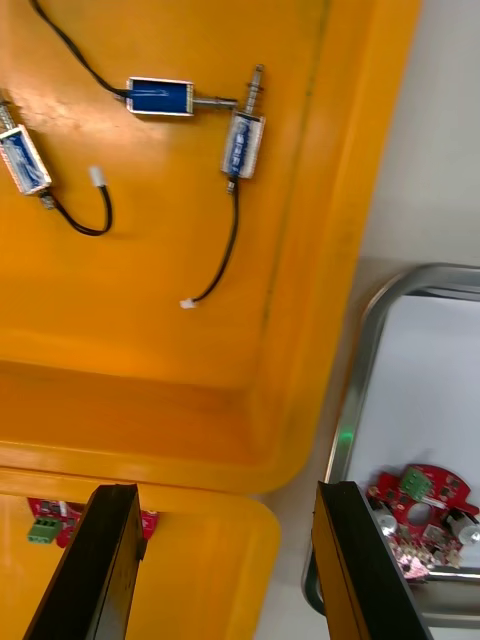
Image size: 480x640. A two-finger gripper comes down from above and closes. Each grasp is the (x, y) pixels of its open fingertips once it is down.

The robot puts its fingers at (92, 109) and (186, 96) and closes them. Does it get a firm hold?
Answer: No

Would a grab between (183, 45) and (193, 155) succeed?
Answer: Yes

